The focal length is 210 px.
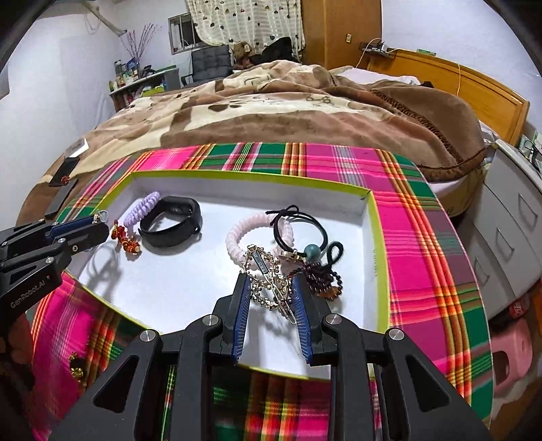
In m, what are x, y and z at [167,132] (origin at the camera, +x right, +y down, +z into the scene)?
(-0.318, -0.297, 0.547)

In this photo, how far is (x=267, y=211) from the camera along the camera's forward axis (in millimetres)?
189

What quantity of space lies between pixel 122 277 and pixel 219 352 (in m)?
0.146

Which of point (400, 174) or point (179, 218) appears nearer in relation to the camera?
point (179, 218)

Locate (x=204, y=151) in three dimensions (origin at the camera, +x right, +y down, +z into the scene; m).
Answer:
(-0.103, -0.120, 0.302)

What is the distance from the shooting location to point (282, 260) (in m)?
0.150

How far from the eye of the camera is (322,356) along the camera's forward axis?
6.5 cm

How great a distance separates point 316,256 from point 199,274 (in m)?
0.091

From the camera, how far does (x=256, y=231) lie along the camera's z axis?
180mm

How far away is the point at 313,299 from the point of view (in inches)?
3.77

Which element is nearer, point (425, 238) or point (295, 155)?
point (425, 238)

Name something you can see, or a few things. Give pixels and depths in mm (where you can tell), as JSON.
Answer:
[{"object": "black band", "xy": [169, 227]}, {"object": "pink coil tie", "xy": [257, 234]}, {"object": "red ornament", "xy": [127, 241], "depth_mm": 168}, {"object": "gold rhinestone hair clip", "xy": [268, 275], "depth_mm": 129}, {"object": "purple coil tie", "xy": [142, 210]}]

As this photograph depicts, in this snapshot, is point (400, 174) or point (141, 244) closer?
point (141, 244)

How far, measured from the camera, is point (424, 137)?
447 mm

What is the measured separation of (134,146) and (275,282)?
0.629m

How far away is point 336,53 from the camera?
1.244 metres

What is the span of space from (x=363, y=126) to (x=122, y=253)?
61.0 cm

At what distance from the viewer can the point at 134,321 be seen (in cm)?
9.6
